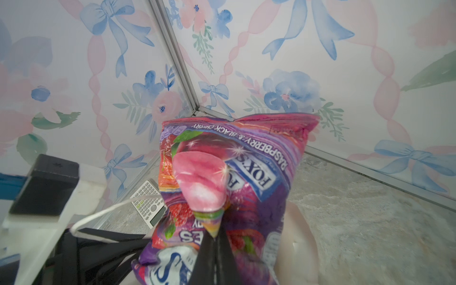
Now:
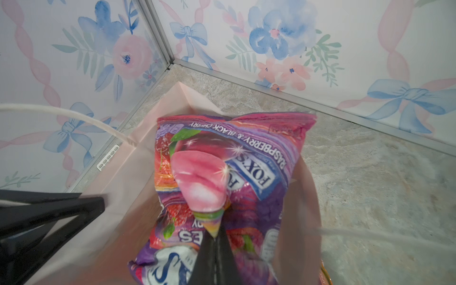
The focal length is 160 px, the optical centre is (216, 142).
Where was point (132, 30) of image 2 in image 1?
[168, 87]
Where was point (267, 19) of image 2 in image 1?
[279, 87]
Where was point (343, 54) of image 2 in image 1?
[346, 118]
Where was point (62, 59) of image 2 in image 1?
[117, 113]
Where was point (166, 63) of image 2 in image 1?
[192, 109]
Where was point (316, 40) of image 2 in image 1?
[321, 105]
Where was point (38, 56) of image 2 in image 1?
[102, 113]
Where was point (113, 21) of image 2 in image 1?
[156, 83]
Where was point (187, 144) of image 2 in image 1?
moved
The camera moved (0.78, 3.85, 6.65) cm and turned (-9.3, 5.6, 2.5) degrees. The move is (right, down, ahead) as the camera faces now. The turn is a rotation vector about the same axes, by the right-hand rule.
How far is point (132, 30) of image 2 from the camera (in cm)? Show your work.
Same point in image 1: (168, 87)
Lens distortion: small, but non-square pixels can throw off triangulation
Depth ≈ 49.3 cm
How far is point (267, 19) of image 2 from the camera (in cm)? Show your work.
Same point in image 1: (279, 87)
Lens distortion: small, but non-square pixels can throw off triangulation
Depth ≈ 35.8 cm
